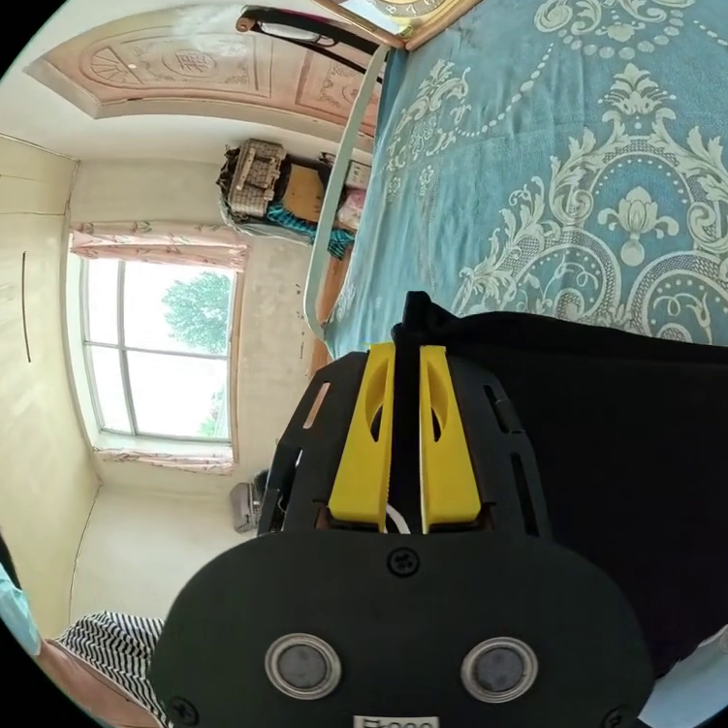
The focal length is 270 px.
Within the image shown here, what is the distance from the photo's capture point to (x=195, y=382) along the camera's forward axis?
120.94 inches

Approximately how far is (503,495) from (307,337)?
124.18 inches

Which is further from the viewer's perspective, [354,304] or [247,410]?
[247,410]

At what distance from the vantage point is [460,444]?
0.07m

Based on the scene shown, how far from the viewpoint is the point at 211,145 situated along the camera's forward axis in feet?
5.13

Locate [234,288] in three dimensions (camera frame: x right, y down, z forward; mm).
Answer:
(-1401, -779, 2678)

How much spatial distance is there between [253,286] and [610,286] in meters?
3.01

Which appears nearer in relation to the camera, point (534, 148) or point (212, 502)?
point (534, 148)

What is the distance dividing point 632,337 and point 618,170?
138 mm

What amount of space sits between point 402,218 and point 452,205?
0.465 feet

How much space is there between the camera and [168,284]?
8.355 feet

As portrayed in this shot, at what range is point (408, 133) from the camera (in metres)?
0.43

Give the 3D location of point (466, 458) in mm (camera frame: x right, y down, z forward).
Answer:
(28, 26, 69)

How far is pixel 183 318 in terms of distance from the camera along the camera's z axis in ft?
9.01

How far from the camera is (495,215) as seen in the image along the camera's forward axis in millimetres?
242

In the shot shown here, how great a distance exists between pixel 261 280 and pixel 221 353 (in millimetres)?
1002

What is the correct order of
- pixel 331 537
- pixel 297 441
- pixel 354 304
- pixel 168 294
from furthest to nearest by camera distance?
pixel 168 294
pixel 354 304
pixel 297 441
pixel 331 537

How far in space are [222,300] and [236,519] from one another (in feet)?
9.79

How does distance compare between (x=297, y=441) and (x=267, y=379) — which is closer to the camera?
(x=297, y=441)

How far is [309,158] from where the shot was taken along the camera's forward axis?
1.71 meters

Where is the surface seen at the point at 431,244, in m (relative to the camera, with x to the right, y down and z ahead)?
(0.092, -0.167, 0.350)

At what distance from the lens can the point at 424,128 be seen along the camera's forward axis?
382mm

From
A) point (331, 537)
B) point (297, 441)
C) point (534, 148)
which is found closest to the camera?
point (331, 537)
